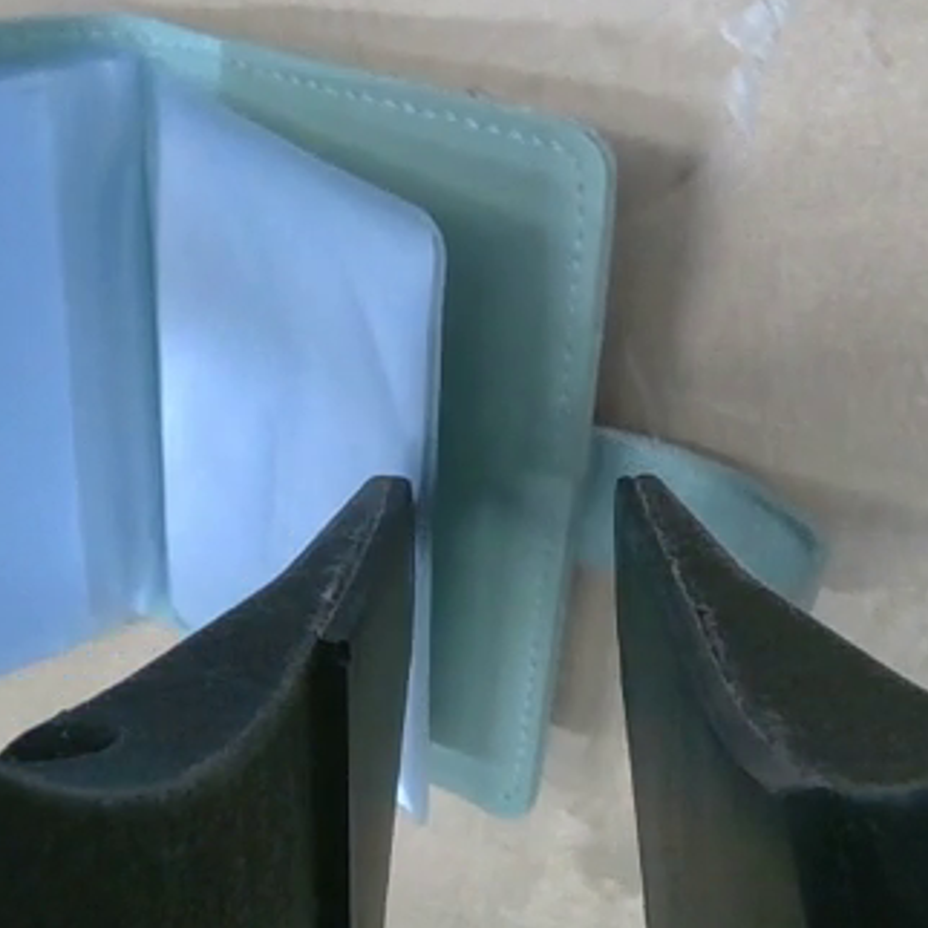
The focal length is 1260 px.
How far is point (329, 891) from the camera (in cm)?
8.3
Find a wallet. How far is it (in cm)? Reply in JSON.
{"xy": [21, 200], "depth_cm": 16.1}
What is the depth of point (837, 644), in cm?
9.3
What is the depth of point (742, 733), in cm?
7.4
